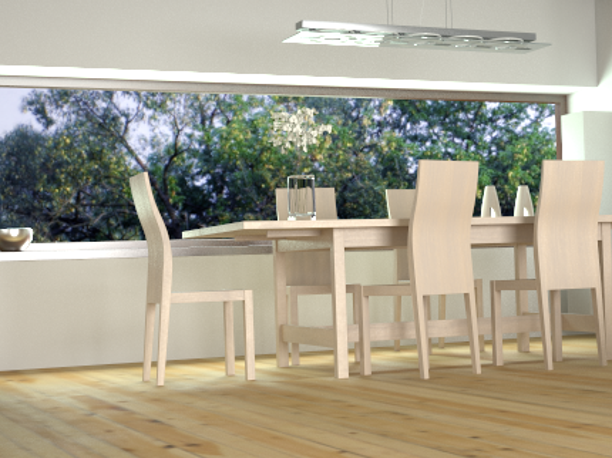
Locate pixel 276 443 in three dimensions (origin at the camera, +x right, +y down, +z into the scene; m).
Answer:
(-0.09, 0.65, 3.82)

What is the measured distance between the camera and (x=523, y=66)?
886cm

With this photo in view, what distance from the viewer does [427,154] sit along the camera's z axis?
29.6 feet

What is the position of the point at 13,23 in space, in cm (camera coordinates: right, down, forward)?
(-171, -120, 756)

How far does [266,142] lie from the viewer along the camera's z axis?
8578mm

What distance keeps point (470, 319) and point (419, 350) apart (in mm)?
342

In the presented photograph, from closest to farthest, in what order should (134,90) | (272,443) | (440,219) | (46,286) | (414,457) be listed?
(414,457)
(272,443)
(440,219)
(46,286)
(134,90)

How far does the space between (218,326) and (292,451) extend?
4.35 m

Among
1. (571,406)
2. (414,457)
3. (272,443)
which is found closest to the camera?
(414,457)

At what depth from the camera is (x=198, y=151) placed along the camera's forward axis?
27.5ft

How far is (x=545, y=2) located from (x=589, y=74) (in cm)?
62

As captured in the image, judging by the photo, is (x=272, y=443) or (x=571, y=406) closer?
(x=272, y=443)

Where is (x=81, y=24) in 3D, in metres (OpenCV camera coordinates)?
(-1.34, -1.22, 7.71)

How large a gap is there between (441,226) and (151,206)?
4.52ft

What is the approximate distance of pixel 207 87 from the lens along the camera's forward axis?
841cm

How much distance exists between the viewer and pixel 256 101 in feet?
28.1

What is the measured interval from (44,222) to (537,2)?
3745 millimetres

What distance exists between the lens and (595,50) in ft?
29.8

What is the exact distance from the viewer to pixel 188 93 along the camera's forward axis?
8387 mm

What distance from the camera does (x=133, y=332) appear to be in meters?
7.74

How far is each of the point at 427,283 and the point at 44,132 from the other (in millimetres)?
3186

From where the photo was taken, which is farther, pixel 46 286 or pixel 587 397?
pixel 46 286
